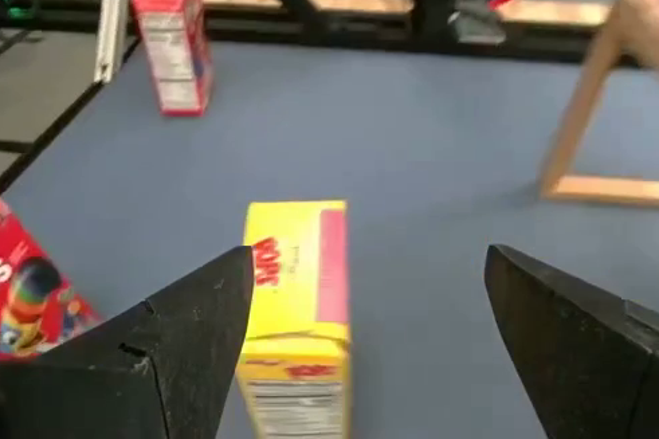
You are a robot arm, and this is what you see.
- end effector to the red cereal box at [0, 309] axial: 77 mm.
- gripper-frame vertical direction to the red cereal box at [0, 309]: Down.
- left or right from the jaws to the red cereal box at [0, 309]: Left.
